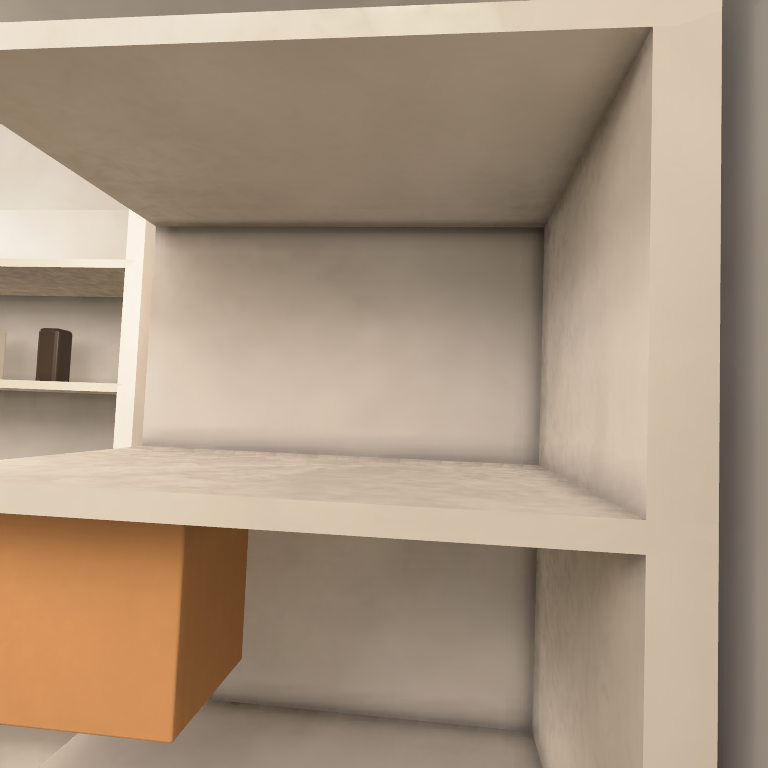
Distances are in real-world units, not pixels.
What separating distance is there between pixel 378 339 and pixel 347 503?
1.607 ft

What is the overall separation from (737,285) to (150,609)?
60.8 cm

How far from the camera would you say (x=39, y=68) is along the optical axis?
1.653ft

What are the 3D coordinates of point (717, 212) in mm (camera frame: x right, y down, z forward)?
(248, -128, 407)

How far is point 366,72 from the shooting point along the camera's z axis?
1.609ft

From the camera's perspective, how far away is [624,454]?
0.452m

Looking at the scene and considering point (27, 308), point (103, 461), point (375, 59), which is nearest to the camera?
point (375, 59)

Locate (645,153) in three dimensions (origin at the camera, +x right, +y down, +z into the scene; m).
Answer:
(0.204, -0.180, 0.427)

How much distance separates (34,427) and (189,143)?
6.841ft

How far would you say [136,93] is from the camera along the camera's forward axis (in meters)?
0.538

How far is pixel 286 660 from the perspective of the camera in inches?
34.25

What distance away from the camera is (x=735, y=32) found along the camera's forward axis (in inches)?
19.38

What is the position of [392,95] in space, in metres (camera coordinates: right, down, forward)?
(0.008, -0.277, 0.524)

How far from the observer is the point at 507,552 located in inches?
33.21

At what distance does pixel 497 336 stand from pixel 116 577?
24.08 inches

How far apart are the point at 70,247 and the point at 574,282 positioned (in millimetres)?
2299

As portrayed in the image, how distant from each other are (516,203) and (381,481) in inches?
17.94

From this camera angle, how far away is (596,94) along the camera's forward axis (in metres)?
0.510

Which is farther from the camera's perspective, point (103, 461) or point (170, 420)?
point (170, 420)

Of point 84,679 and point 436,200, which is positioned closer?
point 84,679

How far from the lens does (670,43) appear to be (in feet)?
1.370

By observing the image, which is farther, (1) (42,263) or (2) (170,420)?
(1) (42,263)

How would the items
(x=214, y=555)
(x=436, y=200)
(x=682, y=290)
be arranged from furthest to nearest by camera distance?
(x=436, y=200) → (x=214, y=555) → (x=682, y=290)
